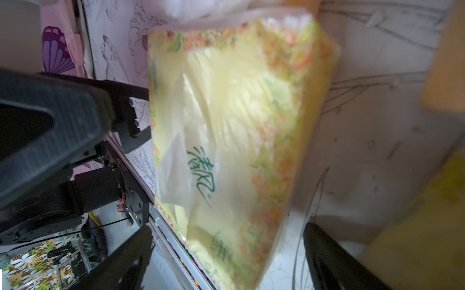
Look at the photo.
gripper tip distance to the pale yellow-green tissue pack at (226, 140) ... 2 inches
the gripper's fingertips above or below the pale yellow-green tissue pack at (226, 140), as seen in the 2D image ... below
